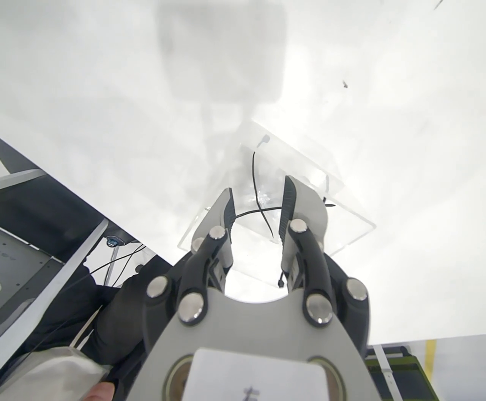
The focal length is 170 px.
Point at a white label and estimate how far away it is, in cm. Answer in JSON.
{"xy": [218, 375], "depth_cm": 4.4}
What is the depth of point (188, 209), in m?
0.158
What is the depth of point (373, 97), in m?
0.101
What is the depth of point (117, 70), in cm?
10.2
